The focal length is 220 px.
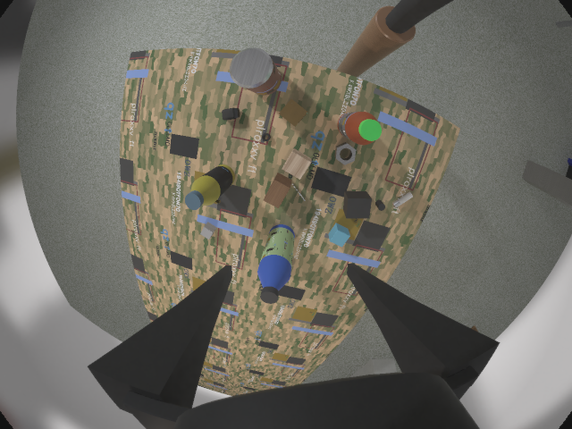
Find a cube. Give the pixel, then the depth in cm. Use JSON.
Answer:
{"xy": [297, 164], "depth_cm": 39.8}

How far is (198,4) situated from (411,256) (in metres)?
2.396

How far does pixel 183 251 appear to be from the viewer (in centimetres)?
57.4

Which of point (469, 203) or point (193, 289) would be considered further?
point (469, 203)

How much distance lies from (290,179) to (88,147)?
2.096m

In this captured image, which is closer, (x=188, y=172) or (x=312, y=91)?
(x=312, y=91)

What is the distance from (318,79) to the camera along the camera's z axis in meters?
0.360

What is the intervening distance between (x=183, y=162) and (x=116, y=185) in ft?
5.232

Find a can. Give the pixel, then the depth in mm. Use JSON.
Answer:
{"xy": [255, 71], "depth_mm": 262}

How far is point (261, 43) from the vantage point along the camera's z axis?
97.1 centimetres

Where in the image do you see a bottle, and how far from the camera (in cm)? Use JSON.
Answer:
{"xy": [276, 262], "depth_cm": 37.8}

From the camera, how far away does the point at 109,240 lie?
1.762 meters

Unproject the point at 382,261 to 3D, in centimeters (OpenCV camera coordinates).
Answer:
(25.9, 12.5, 52.7)

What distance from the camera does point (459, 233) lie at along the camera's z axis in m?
1.369

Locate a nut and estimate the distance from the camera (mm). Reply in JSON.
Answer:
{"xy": [347, 159], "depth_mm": 411}

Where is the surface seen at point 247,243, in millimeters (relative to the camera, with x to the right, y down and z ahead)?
(-99, 74, 538)

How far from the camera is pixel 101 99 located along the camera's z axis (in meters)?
1.131

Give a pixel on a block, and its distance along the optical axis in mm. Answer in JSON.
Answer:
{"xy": [278, 190], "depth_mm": 411}

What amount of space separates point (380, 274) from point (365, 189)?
0.260m

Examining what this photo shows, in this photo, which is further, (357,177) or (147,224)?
(147,224)

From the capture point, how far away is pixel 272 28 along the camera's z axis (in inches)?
36.29

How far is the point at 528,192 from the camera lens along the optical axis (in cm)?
110.2
